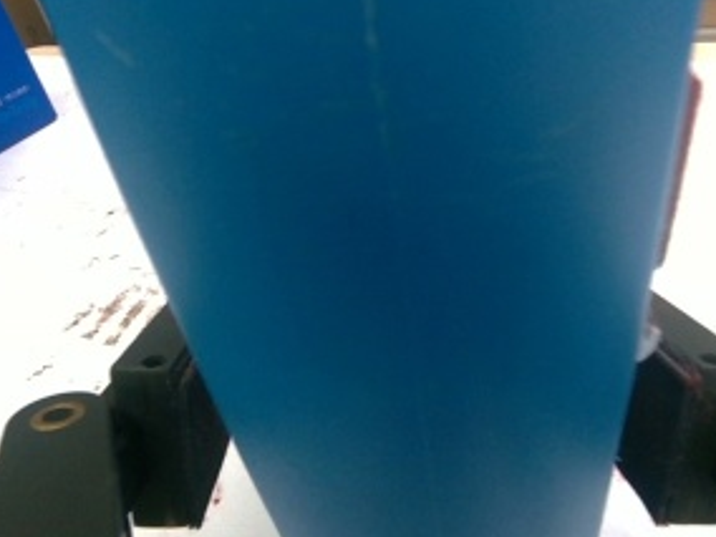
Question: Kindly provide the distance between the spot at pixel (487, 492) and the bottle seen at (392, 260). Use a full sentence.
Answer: From the spot at pixel (487, 492) to the bottle seen at (392, 260) it is 3.9 centimeters.

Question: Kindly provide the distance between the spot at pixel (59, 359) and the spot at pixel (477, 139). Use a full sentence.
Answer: From the spot at pixel (59, 359) to the spot at pixel (477, 139) it is 23.1 centimeters.

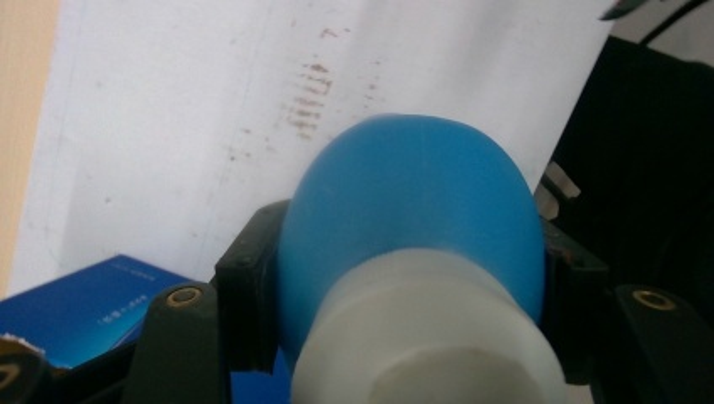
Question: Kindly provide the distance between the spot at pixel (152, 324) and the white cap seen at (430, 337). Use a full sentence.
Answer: From the spot at pixel (152, 324) to the white cap seen at (430, 337) it is 4.7 centimeters.

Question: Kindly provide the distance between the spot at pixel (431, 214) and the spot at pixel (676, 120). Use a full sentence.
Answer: From the spot at pixel (431, 214) to the spot at pixel (676, 120) it is 49.3 centimeters.

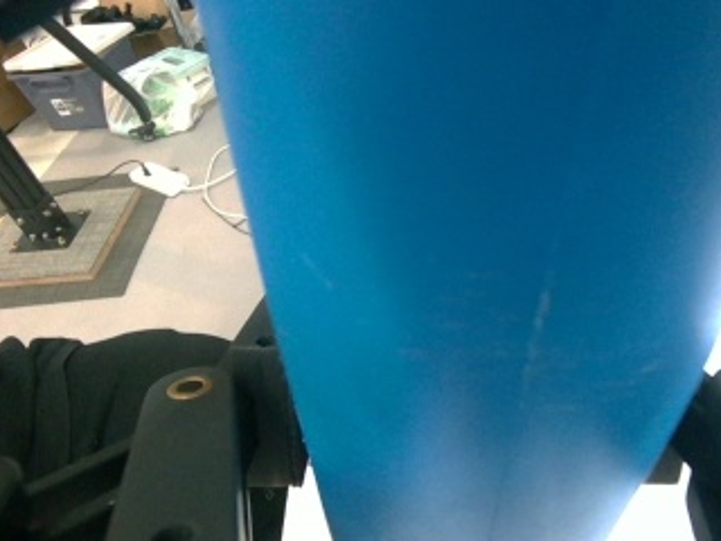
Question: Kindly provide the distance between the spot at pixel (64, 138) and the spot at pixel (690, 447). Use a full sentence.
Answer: From the spot at pixel (64, 138) to the spot at pixel (690, 447) it is 387.2 centimeters.

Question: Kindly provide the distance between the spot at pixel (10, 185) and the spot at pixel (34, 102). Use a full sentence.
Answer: From the spot at pixel (10, 185) to the spot at pixel (34, 102) it is 169.3 centimeters.

